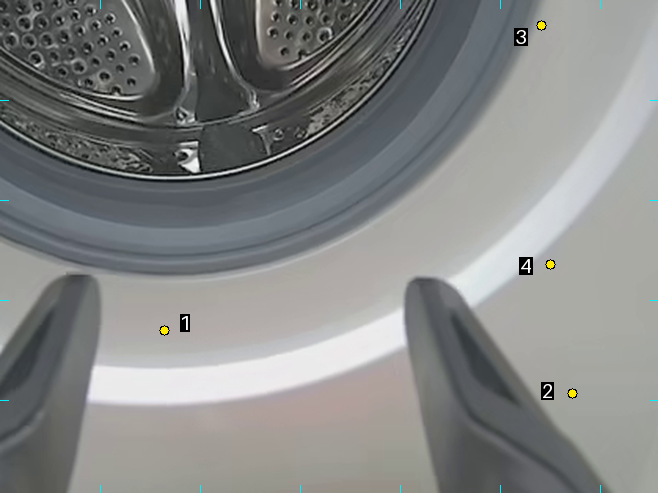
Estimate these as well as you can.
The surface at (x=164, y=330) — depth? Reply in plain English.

In camera coordinates, the surface at (x=164, y=330) has a depth of 41.2 cm.

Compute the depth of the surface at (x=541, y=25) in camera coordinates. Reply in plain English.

In this image, the depth of the surface at (x=541, y=25) is roughly 35.0 cm.

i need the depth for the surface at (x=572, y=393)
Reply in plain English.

Looking through the camera, the surface at (x=572, y=393) is about 47.3 cm away.

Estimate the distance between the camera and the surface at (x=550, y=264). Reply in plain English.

The surface at (x=550, y=264) appears at a camera distance of 40.9 cm.

